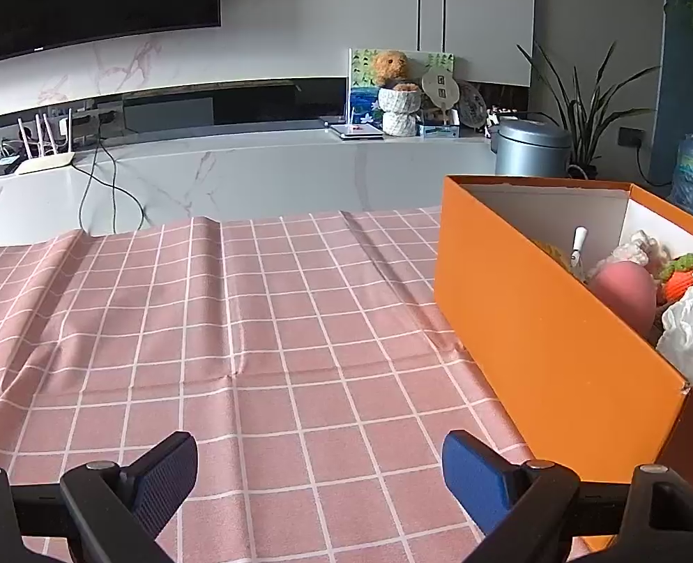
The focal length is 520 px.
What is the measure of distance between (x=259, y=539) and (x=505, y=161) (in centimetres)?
152.9

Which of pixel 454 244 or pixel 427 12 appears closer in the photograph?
pixel 454 244

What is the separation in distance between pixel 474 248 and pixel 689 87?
2.483 m

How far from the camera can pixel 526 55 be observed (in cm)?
182.1

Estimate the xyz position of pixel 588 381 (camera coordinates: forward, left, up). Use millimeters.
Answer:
(241, -124, -49)

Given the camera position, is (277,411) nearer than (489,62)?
Yes

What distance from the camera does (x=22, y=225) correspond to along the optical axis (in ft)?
4.701

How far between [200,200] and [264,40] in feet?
1.967

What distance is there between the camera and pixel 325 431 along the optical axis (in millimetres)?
315

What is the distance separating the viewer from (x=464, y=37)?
175.0 centimetres

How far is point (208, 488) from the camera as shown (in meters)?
0.268

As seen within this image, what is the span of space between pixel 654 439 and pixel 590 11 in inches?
86.62

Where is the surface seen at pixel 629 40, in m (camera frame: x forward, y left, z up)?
(1.882, -1.259, 1.081)

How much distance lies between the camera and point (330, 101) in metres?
1.785

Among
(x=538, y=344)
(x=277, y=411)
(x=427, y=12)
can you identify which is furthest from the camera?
(x=427, y=12)

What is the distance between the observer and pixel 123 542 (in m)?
0.066

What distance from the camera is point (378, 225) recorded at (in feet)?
2.087

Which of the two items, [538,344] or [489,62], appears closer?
[538,344]

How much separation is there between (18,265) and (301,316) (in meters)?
0.371

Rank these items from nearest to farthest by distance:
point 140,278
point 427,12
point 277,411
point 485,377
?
point 277,411 → point 485,377 → point 140,278 → point 427,12

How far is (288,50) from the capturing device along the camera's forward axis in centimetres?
165.2

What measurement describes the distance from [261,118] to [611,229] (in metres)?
1.491

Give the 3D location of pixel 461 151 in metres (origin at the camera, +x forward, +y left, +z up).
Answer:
(1.682, -0.386, 0.437)
